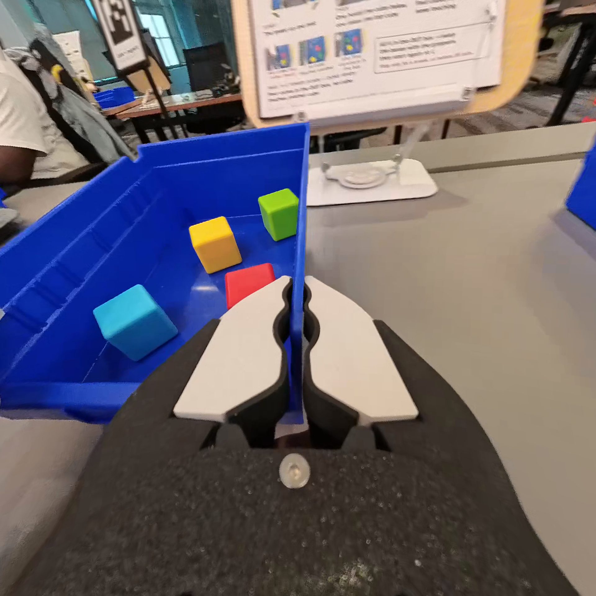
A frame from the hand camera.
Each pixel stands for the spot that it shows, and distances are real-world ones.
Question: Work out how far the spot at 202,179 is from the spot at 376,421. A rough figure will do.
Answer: Close to 0.35 meters.

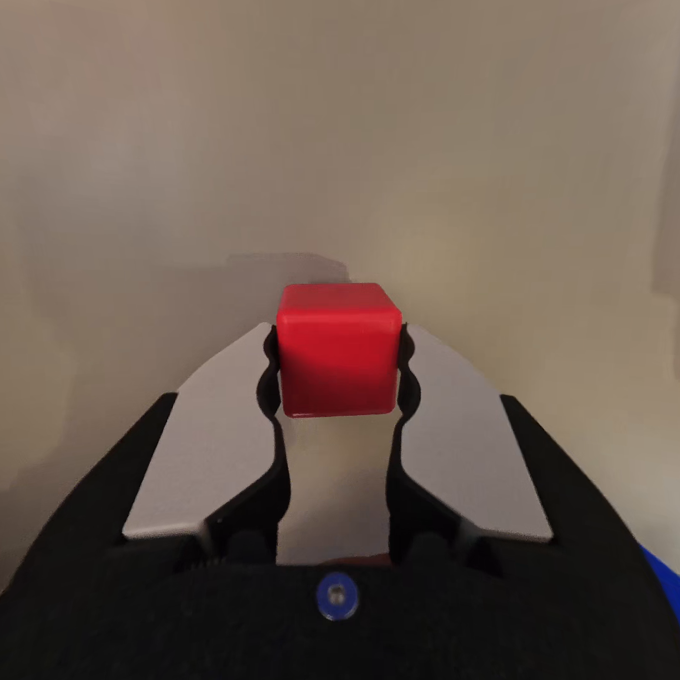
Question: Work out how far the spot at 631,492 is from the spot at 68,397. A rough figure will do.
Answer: Close to 0.38 meters.

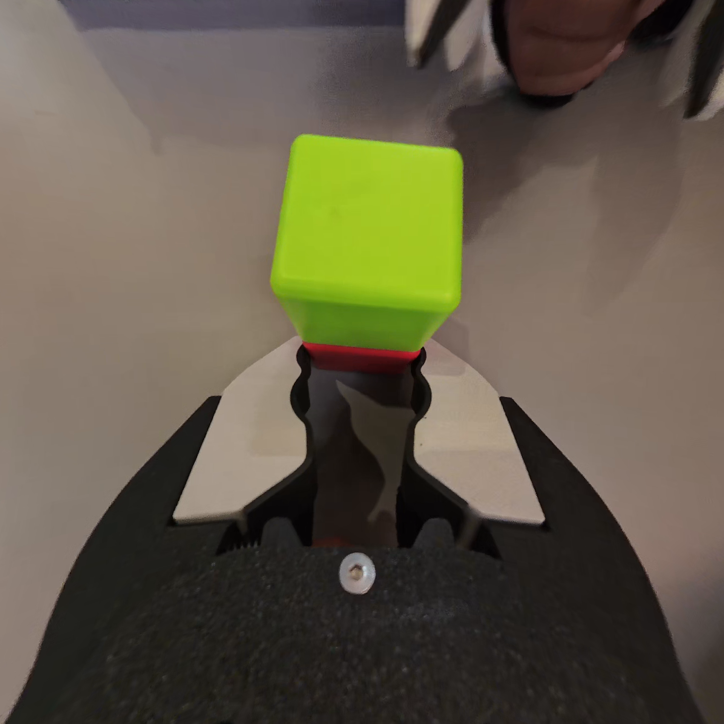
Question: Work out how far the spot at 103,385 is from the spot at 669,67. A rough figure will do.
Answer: Close to 0.37 meters.

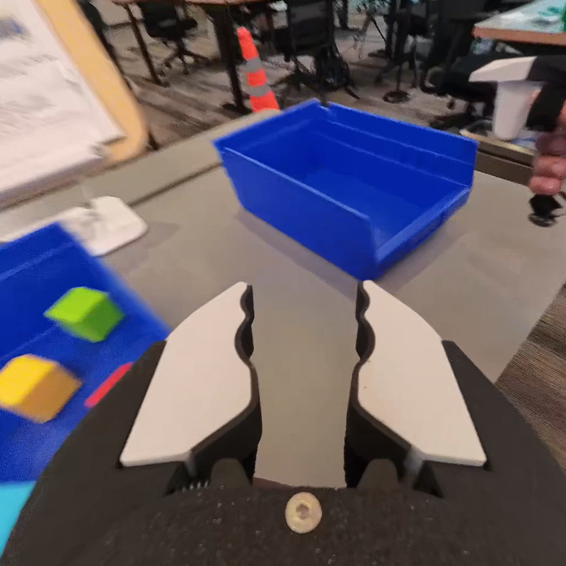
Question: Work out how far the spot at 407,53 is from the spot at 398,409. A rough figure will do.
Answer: Close to 4.11 meters.

